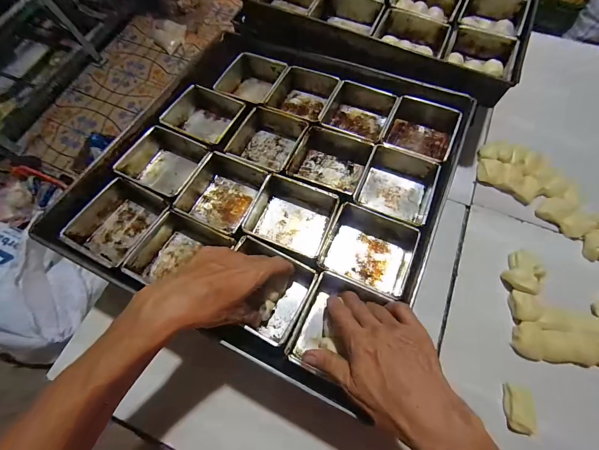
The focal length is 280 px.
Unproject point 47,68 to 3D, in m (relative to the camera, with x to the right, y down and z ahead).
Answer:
(-1.661, -1.031, 1.849)

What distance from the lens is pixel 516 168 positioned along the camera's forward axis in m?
0.502

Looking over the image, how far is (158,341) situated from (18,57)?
249.9cm

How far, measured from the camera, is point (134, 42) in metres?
2.034

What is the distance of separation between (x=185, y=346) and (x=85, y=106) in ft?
6.567

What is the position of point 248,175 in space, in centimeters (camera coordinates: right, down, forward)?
(-7.7, -7.4, 41.9)

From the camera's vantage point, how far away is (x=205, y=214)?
0.422 meters

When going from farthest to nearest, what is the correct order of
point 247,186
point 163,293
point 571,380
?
point 571,380 > point 247,186 > point 163,293

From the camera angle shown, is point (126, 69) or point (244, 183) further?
point (126, 69)

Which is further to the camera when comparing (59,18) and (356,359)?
(59,18)

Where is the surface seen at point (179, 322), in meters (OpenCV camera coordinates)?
(-0.105, 0.085, 0.244)

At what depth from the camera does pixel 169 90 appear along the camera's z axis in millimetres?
475

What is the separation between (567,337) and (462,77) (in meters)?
0.403

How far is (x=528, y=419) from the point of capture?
1.169 feet

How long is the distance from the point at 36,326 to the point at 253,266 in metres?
1.161

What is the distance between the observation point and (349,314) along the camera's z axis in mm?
302

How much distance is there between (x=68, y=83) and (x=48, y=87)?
4.81 inches

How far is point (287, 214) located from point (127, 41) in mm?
2398

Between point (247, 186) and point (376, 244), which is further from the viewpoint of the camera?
point (247, 186)

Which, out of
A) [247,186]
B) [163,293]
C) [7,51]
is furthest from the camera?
[7,51]

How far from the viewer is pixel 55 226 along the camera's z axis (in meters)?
0.371

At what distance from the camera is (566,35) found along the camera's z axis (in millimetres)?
1772

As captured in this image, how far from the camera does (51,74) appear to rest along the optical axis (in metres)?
1.862
